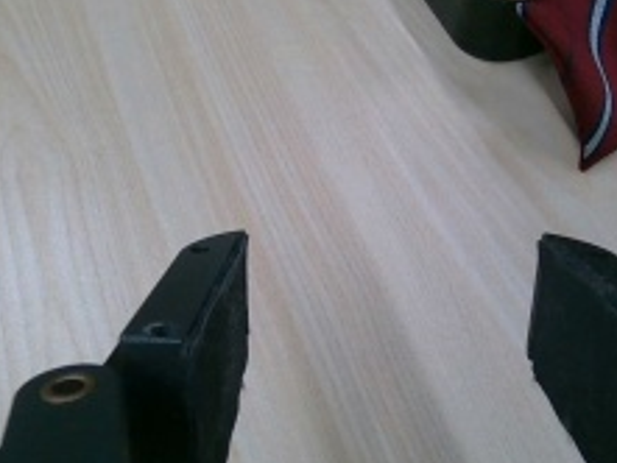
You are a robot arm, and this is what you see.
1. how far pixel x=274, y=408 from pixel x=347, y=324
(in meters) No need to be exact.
Roughly 0.03 m in a straight line.
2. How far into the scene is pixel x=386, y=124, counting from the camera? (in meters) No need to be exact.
It's about 0.21 m away.
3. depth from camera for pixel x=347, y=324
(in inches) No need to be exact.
7 in from the camera.
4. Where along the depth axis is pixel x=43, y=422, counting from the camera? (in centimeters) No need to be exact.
It's about 6 cm away.
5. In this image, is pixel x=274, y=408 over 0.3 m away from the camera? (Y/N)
N.
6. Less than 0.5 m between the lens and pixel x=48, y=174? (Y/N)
Y.
